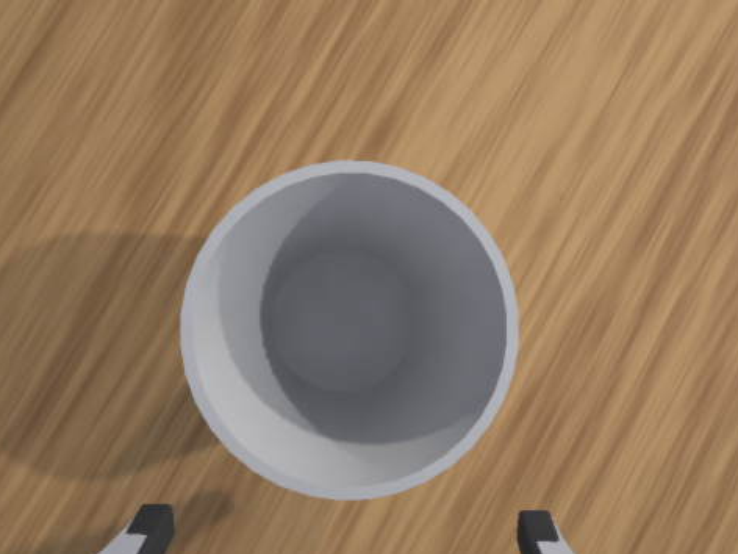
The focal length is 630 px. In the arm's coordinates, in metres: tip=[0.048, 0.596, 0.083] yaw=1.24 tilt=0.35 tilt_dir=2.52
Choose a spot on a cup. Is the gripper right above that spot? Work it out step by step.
Cup: pixel (349, 330)
Going straight down, the gripper lands at: (337, 449)
Error right in the picture ≈ 0.003 m
Error up in the picture ≈ 0.044 m
Picture right, in the arm's axes = (cos(yaw), sin(yaw)) = (cos(1.24), sin(1.24)) = (0.325, 0.946)
Picture up, in the arm's axes = (-sin(yaw), cos(yaw)) = (-0.946, 0.325)
Move = error right × picture right + error up × picture up = 0.003 × (0.325, 0.946) + 0.044 × (-0.946, 0.325) = (-0.041, 0.017) m
Target = tip + move = (0.048, 0.596) + (-0.041, 0.017) = (0.007, 0.613) m
Distance to move = √((-0.041)² + 0.017²) = 0.044 m
Lined up (within 0.02 m)? 0.044 ≥ 0.02, so no
